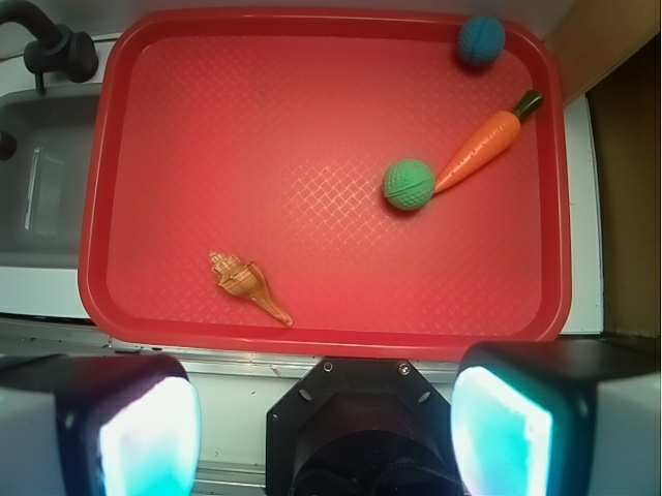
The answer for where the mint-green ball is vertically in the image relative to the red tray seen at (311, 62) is down.
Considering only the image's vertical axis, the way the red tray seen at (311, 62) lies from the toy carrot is up.
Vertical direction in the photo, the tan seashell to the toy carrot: up.
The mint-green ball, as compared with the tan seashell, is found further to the right in the image.
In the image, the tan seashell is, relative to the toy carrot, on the left.
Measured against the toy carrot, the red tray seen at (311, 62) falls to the left in the image.
